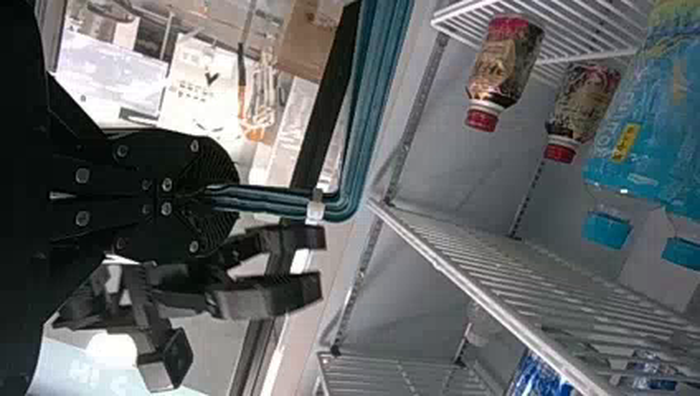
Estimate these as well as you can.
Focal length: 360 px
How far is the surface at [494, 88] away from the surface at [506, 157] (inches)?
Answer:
10.4 in
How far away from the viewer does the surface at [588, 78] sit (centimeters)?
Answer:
45.3 cm
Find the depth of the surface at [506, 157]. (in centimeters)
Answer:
64.3 cm
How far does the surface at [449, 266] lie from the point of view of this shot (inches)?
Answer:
13.4 in
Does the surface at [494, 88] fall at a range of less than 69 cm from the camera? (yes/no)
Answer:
yes
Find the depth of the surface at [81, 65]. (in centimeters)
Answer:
57.3 cm
